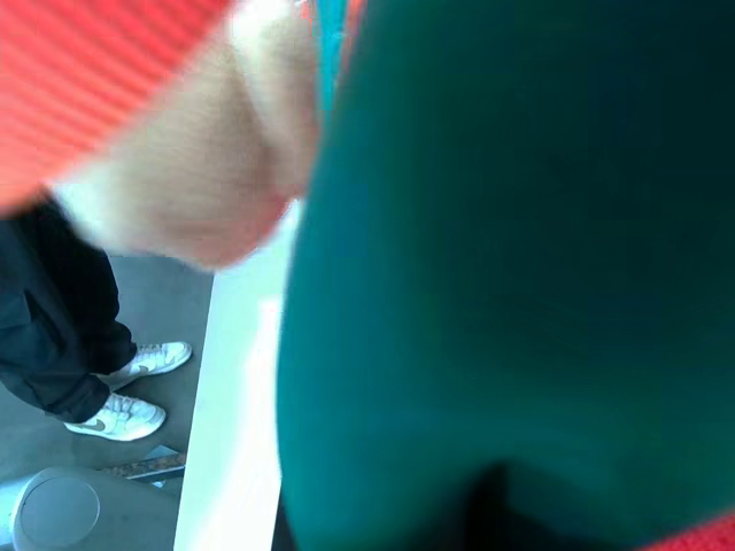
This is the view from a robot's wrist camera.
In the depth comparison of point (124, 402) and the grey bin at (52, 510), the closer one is the grey bin at (52, 510).
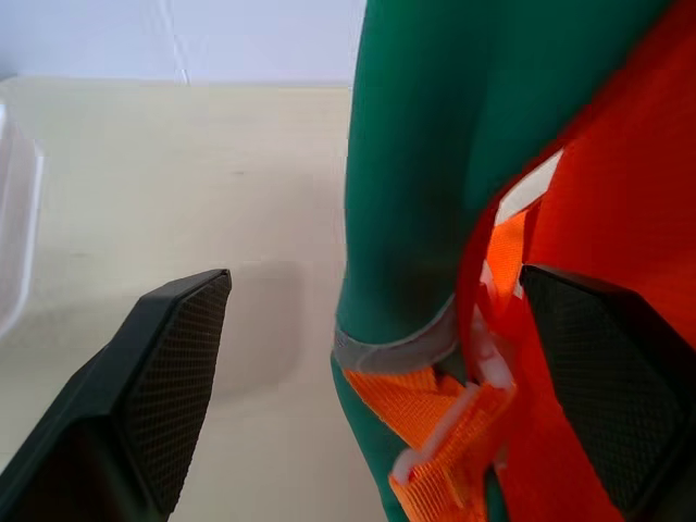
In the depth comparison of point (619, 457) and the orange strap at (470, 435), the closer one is point (619, 457).
